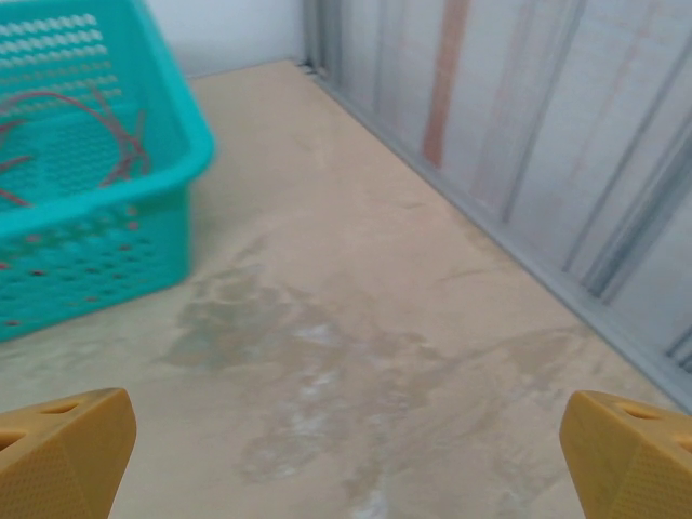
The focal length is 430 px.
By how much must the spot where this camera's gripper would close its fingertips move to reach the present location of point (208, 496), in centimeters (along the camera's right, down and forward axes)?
(-6.5, 8.0, 10.7)

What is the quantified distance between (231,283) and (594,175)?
272mm

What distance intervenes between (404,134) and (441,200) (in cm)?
17.6

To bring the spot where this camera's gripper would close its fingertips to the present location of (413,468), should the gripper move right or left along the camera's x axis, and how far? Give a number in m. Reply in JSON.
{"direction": "right", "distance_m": 0.034}

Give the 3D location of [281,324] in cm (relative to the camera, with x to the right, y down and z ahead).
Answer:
(-3.9, 4.3, 26.9)

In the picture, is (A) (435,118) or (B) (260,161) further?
(A) (435,118)

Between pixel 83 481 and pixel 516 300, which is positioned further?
pixel 516 300

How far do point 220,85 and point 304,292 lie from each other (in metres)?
0.340

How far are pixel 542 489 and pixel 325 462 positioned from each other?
106 mm

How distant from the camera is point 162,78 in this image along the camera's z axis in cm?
28.3

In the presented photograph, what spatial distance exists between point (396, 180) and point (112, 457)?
324 mm

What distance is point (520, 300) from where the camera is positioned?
285mm

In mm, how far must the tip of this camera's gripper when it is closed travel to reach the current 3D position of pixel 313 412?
146

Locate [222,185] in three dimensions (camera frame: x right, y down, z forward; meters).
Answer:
(-0.106, -0.062, 0.371)

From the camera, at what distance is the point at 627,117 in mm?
275

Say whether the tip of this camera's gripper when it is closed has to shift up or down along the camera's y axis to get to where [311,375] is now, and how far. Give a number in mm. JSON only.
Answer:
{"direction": "down", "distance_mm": 35}

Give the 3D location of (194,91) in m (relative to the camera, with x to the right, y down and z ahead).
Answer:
(-0.175, -0.194, 0.497)

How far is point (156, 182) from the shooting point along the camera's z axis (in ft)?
0.649

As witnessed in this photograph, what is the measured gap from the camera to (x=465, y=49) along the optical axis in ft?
1.241

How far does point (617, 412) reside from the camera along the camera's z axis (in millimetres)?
79

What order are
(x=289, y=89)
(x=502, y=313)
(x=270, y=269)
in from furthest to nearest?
(x=289, y=89), (x=270, y=269), (x=502, y=313)

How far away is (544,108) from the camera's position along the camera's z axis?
1.074 feet

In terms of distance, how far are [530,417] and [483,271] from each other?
106 mm

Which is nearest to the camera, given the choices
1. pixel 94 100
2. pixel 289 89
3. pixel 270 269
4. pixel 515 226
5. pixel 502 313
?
pixel 502 313

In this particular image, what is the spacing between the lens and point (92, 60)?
0.429 metres

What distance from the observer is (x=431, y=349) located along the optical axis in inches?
10.14

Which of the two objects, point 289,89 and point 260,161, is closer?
point 260,161
